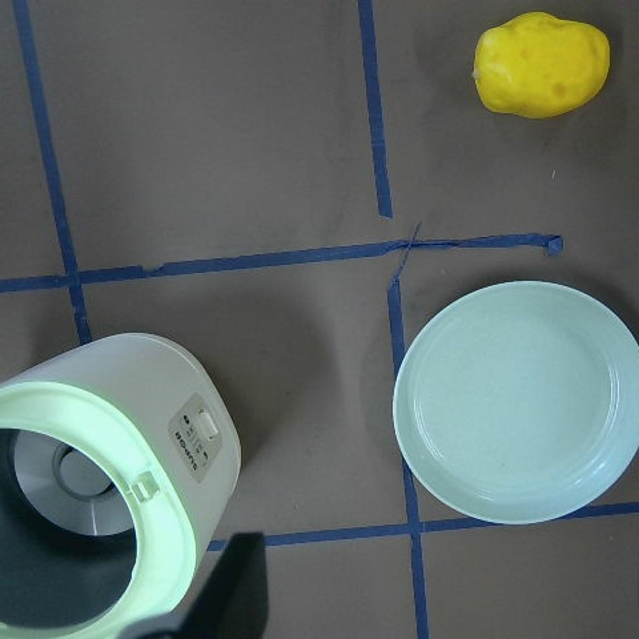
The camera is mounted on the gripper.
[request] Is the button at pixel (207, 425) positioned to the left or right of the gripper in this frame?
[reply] Easy: left.
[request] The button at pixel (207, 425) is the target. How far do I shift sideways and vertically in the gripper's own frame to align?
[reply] Go 15.0 cm to the left and 4.0 cm down.
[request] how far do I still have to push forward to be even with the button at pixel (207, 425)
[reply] 26.6 cm or so.
